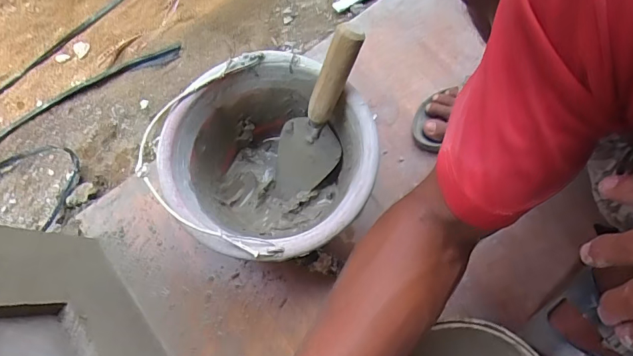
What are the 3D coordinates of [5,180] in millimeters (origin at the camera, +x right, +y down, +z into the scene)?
(-492, 4, 697)

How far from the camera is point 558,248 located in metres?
0.596

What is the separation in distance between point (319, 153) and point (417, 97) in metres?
0.187

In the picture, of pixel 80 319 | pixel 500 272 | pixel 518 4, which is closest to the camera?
pixel 518 4

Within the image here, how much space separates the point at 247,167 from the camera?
649mm

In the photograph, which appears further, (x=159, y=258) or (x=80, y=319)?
(x=159, y=258)

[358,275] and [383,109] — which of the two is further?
[383,109]

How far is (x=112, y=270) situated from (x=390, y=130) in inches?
17.78

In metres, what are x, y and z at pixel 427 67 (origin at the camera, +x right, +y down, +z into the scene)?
(0.172, -0.171, 0.680)

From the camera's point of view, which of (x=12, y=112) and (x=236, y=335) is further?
(x=12, y=112)

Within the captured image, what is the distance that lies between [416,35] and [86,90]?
21.34 inches

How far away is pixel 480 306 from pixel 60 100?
2.336 ft

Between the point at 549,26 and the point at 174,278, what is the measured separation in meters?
0.561

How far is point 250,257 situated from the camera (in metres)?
0.475

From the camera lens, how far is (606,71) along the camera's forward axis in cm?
21.7

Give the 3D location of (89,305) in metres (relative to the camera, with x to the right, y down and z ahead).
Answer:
(-0.269, 0.152, 0.522)

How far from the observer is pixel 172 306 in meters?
0.619

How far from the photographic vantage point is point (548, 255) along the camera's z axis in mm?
596

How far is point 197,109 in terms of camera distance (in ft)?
1.783

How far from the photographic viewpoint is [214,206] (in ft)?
1.892

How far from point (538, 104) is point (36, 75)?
769 millimetres

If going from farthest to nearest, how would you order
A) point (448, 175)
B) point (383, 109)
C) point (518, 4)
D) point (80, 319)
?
1. point (383, 109)
2. point (80, 319)
3. point (448, 175)
4. point (518, 4)

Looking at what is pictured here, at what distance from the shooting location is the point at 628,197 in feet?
0.806
